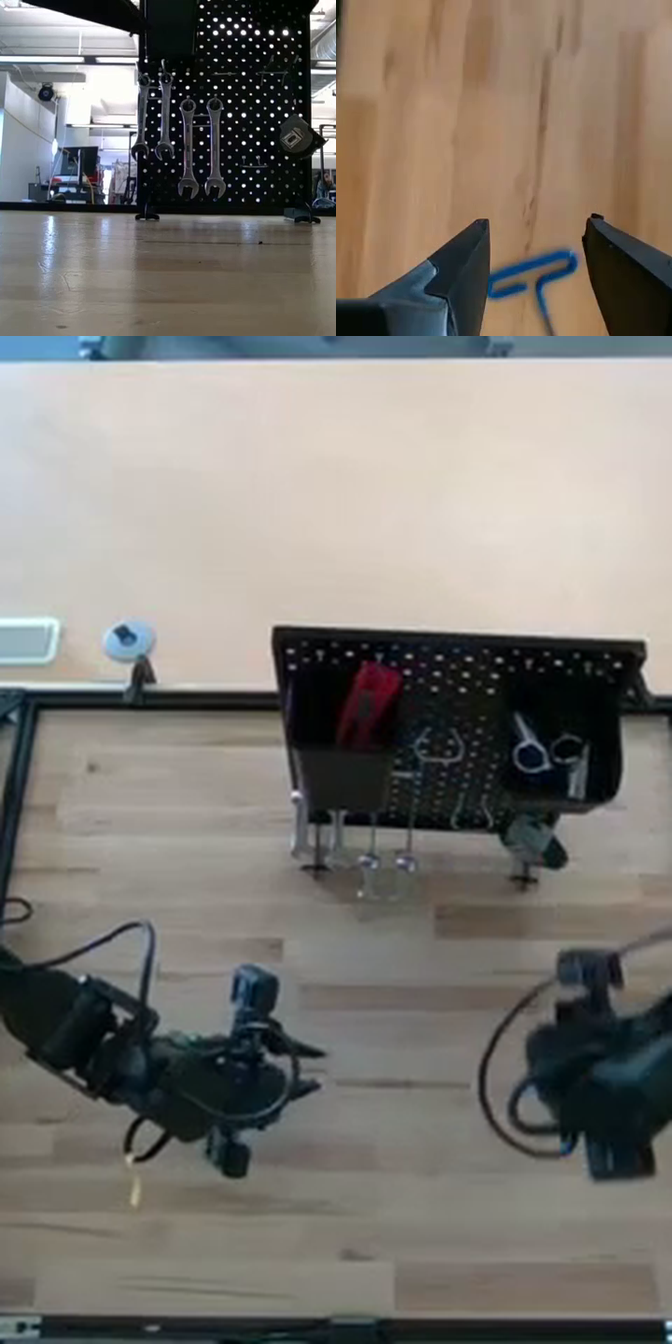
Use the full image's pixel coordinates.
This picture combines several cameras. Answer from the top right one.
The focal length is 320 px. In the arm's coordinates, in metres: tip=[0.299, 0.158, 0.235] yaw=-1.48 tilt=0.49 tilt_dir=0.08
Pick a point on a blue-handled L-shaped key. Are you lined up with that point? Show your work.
Blue-handled L-shaped key: at (527, 279)
Spot straight below the gripper: (517, 222)
Gap right in the image ≈ 0.009 m
Gap up in the image ≈ -0.061 m
Image right, in the arm's axes = (cos(yaw), sin(yaw)) = (cos(-1.48), sin(-1.48)) = (0.091, -0.996)
Image up, in the arm's axes = (-sin(yaw), cos(yaw)) = (0.996, 0.091)
Move = gap right * image right + gap up * image up = 0.009 * (0.091, -0.996) + (-0.061) * (0.996, 0.091) = (-0.060, -0.015) m
Target = tip + move = (0.299, 0.158) + (-0.060, -0.015) = (0.239, 0.143) m
Distance to move = sqrt((-0.060)^2 + (-0.015)^2) = 0.062 m
Lined up (within 0.02 m)? 0.062 >= 0.02, so no
